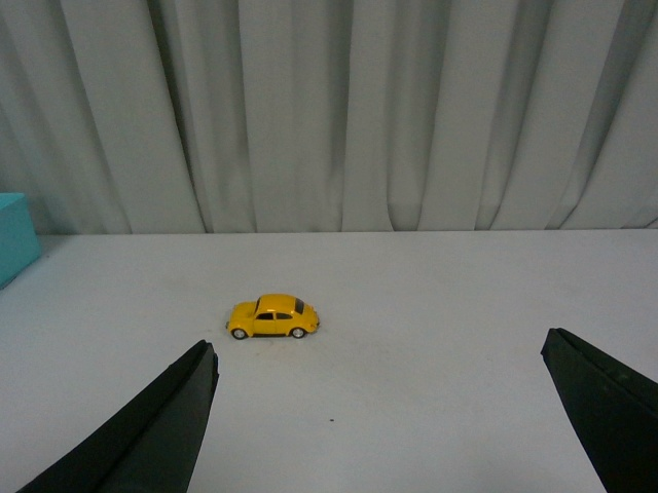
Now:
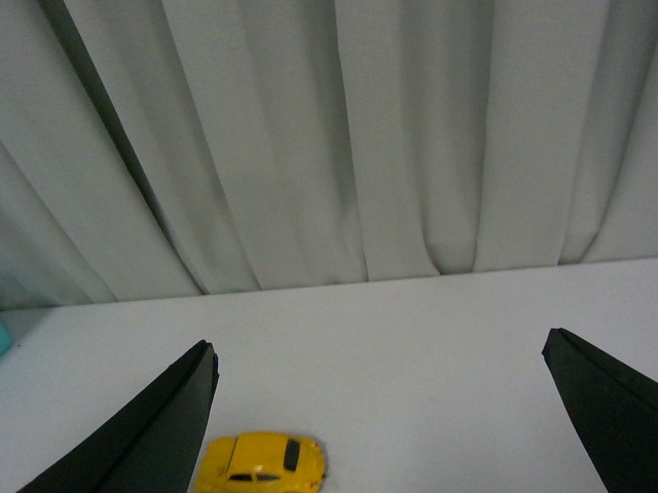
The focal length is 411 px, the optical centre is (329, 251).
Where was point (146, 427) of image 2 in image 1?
on the gripper
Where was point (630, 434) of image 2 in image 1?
on the gripper
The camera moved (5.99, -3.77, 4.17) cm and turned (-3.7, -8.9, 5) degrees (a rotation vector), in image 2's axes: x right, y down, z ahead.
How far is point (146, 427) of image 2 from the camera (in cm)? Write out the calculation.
Match in image 1: it moves with the camera, so can't triangulate
Estimated depth ≈ 7.4 cm
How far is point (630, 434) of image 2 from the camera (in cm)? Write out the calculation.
Match in image 1: it moves with the camera, so can't triangulate
Estimated depth ≈ 7.1 cm
